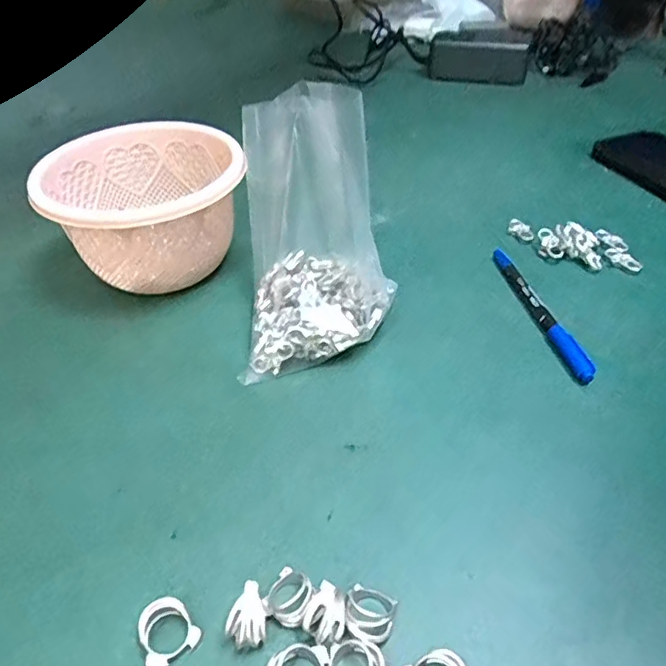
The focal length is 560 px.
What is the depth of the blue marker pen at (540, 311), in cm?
39.7
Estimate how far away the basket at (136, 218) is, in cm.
43.5
